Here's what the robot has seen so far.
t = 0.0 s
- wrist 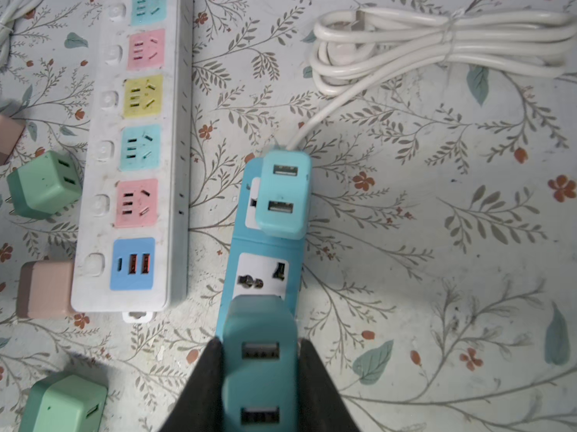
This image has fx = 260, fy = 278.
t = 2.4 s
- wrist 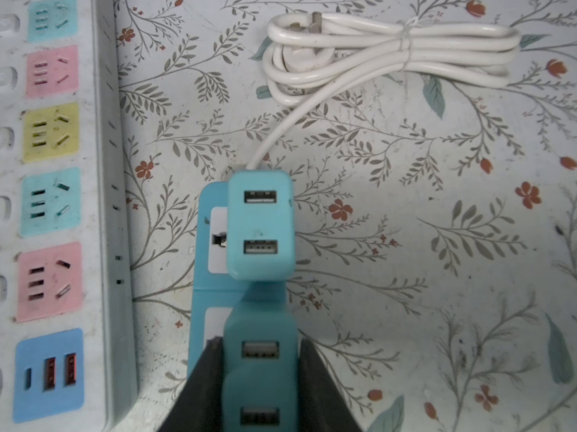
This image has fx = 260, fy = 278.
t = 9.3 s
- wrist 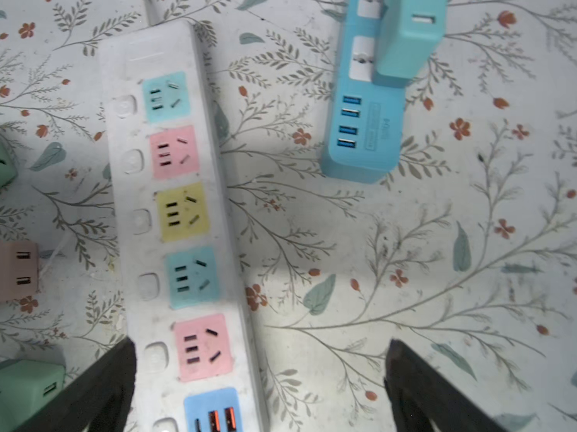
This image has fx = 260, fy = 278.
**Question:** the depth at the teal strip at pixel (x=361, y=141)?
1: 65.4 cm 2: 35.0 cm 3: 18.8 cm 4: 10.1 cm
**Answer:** 3

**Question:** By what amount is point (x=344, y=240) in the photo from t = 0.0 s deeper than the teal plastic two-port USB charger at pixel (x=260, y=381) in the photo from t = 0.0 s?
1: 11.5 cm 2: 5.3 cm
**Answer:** 1

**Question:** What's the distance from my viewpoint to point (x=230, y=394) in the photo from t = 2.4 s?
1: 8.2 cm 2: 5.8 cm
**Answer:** 1

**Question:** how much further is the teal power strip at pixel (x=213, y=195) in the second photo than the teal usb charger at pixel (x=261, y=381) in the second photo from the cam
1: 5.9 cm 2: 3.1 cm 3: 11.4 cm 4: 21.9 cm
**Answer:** 1

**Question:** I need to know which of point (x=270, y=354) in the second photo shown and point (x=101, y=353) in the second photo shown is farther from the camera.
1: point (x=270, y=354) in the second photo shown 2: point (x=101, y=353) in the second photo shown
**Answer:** 2

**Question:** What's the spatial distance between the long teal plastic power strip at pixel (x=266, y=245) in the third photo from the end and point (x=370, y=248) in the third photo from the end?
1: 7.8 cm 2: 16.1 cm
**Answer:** 1

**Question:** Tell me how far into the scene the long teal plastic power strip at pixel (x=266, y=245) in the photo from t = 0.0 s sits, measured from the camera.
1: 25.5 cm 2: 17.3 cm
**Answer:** 2

